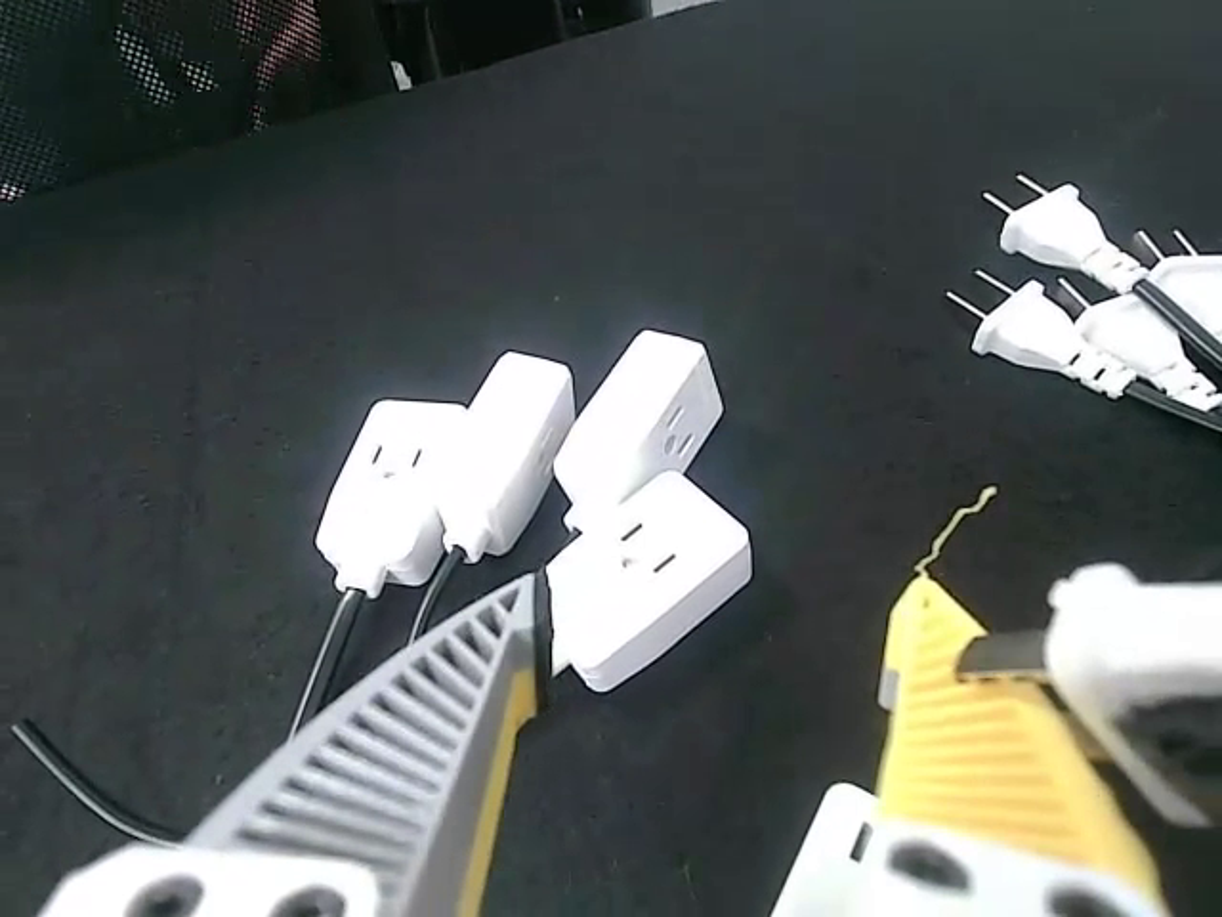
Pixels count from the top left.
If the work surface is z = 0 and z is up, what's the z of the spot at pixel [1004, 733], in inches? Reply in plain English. Relative to the work surface, the height of the spot at pixel [1004, 733] is 4.2 inches.
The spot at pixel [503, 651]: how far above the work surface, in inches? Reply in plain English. Measured up from the work surface, the spot at pixel [503, 651] is at 4.3 inches.
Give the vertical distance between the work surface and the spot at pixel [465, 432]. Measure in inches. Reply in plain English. Measured up from the work surface, the spot at pixel [465, 432] is at 1.1 inches.
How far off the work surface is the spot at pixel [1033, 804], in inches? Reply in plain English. Relative to the work surface, the height of the spot at pixel [1033, 804] is 4.4 inches.
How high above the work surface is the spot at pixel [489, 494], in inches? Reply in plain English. The spot at pixel [489, 494] is 1.1 inches above the work surface.
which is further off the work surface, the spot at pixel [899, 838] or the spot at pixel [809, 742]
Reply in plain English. Of the spot at pixel [899, 838] and the spot at pixel [809, 742], the spot at pixel [899, 838] is higher.
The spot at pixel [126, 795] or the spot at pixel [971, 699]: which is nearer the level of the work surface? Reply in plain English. The one that's lower is the spot at pixel [126, 795].
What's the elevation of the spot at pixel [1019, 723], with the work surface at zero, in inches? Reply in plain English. Relative to the work surface, the height of the spot at pixel [1019, 723] is 4.2 inches.
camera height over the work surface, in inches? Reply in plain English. The camera is 7.9 inches above the work surface.
